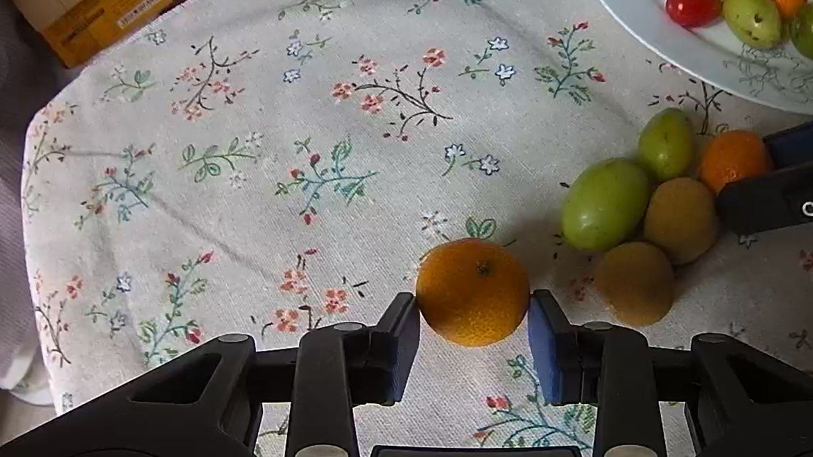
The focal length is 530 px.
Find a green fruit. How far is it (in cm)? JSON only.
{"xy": [604, 207], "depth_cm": 17.4}
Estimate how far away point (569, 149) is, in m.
0.21
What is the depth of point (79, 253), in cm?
19.8
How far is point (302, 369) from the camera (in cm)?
8.4
